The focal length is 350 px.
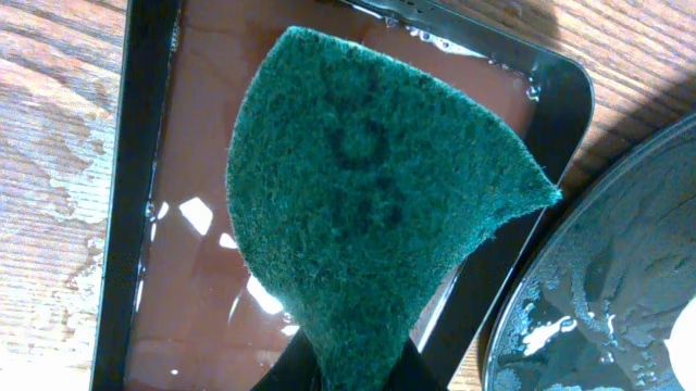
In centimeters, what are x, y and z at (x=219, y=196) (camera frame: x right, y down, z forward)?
(-6.7, 0.0, 18.1)

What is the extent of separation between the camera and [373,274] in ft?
0.215

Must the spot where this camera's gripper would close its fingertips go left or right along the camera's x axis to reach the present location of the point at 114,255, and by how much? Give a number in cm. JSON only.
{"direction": "left", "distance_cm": 10.4}

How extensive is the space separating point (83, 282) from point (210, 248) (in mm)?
70

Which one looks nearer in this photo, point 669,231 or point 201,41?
point 201,41

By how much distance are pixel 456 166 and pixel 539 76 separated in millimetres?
141

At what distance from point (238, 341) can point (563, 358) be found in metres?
0.255

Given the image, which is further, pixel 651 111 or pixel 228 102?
pixel 651 111

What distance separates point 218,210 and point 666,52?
0.266m

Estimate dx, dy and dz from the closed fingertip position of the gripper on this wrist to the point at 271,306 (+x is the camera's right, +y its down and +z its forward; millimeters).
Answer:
(-47, 33, 116)

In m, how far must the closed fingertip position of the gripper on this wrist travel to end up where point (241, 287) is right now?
0.125

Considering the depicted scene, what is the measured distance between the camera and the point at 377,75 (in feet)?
0.206

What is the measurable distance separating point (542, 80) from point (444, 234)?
14.8 centimetres

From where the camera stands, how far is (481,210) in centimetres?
6.8

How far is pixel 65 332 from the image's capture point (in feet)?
0.640

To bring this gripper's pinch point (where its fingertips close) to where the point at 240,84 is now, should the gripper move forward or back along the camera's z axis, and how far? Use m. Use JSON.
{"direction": "forward", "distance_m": 0.068}

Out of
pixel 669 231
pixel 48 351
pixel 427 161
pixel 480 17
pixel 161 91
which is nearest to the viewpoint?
pixel 427 161

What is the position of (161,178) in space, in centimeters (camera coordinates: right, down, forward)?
(-9.3, -0.9, 17.2)

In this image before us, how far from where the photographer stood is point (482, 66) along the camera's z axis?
174 millimetres

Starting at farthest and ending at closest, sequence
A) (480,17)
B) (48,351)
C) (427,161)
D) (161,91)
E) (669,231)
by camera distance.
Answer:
(669,231), (48,351), (480,17), (161,91), (427,161)

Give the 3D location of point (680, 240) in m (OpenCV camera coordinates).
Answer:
(0.240, 0.033, 0.255)

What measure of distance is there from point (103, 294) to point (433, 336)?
7.38 inches

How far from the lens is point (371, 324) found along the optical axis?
2.57 inches

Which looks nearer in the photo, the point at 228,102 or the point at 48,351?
the point at 228,102

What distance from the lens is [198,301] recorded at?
0.200 metres

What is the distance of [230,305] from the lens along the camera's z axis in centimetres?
20.5

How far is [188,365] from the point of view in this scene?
21.5 centimetres
